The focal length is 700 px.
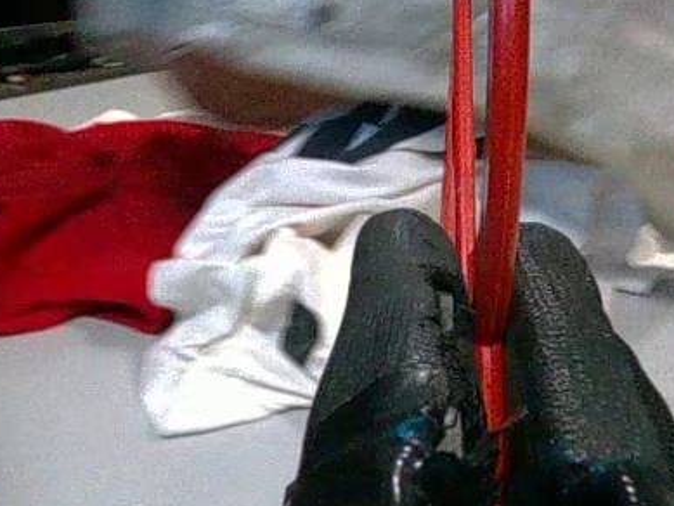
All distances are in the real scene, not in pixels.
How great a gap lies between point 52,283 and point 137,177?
0.098 meters

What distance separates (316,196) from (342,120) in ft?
0.215

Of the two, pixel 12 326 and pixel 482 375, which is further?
pixel 12 326

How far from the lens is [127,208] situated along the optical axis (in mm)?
432

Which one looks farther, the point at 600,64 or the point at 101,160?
the point at 101,160

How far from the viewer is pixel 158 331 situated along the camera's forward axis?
14.58 inches

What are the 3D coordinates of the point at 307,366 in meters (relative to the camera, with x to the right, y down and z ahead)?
(-0.012, 0.049, 0.310)

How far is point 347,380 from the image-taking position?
0.213 feet

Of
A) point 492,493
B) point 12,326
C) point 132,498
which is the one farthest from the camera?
point 12,326

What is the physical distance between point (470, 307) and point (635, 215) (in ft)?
1.090

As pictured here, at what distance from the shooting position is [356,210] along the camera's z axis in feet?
1.139

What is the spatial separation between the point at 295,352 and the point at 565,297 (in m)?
0.249

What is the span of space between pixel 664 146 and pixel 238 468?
235 mm

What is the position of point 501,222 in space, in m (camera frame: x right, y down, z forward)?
(0.017, -0.003, 0.072)

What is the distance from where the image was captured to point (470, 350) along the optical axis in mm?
67

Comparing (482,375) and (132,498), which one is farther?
(132,498)

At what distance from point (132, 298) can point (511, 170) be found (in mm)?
330

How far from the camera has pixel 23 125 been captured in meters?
0.492

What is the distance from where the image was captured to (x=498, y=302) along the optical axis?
2.86 inches

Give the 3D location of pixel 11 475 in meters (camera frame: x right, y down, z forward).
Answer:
(-0.123, 0.084, 0.287)

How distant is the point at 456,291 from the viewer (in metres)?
0.073

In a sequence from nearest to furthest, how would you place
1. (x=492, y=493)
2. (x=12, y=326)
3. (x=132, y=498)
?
(x=492, y=493), (x=132, y=498), (x=12, y=326)

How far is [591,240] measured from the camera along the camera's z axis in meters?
0.363
